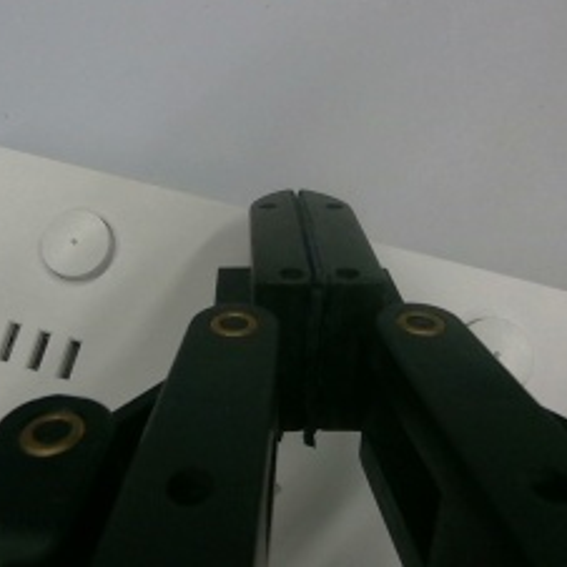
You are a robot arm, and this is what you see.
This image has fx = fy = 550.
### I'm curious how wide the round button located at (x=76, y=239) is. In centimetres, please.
Maybe 1.4 cm.

